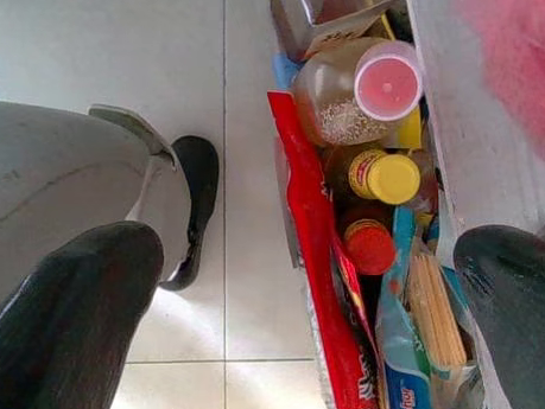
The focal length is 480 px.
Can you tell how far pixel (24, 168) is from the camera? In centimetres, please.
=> 12.9
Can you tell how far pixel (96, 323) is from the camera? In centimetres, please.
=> 7.2
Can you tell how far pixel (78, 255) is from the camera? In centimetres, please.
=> 7.5
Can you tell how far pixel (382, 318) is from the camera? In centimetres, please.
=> 33.2
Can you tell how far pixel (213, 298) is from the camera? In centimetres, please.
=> 66.5
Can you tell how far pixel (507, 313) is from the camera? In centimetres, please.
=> 8.3
